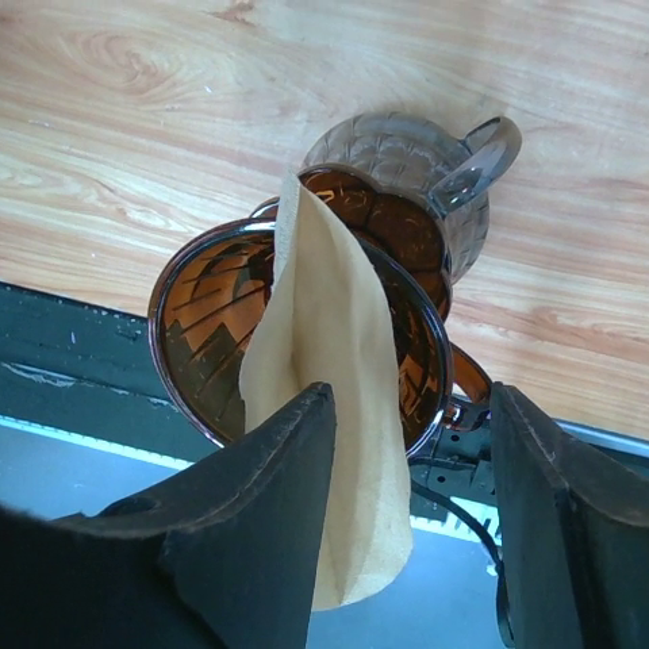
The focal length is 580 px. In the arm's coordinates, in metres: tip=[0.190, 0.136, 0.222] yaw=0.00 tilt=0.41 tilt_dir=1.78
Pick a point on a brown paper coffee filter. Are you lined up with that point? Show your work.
Brown paper coffee filter: at (322, 337)
Going straight down, the gripper lands at: (394, 362)
Offset right in the image ≈ -0.020 m
Offset up in the image ≈ 0.007 m
Image right, in the arm's axes = (cos(yaw), sin(yaw)) = (cos(0.00), sin(0.00)) = (1.000, 0.000)
Image up, in the arm's axes = (-sin(yaw), cos(yaw)) = (0.000, 1.000)
Move = offset right × image right + offset up × image up = -0.020 × (1.000, 0.000) + 0.007 × (0.000, 1.000) = (-0.020, 0.007) m
New position = tip + move = (0.190, 0.136) + (-0.020, 0.007) = (0.170, 0.143) m
Length of the move = √((-0.020)² + 0.007²) = 0.021 m
Lined up (within 0.02 m)? 0.021 ≥ 0.02, so no
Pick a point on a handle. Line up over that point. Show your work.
Handle: at (486, 169)
Going straight down, the gripper lands at: (394, 362)
Offset right in the image ≈ 0.025 m
Offset up in the image ≈ 0.027 m
Image right, in the arm's axes = (cos(yaw), sin(yaw)) = (cos(0.00), sin(0.00)) = (1.000, 0.000)
Image up, in the arm's axes = (-sin(yaw), cos(yaw)) = (0.000, 1.000)
Move = offset right × image right + offset up × image up = 0.025 × (1.000, 0.000) + 0.027 × (0.000, 1.000) = (0.025, 0.027) m
New position = tip + move = (0.190, 0.136) + (0.025, 0.027) = (0.215, 0.163) m
Length of the move = √(0.025² + 0.027²) = 0.037 m
Lined up already (within 0.02 m)? 0.037 ≥ 0.02, so no
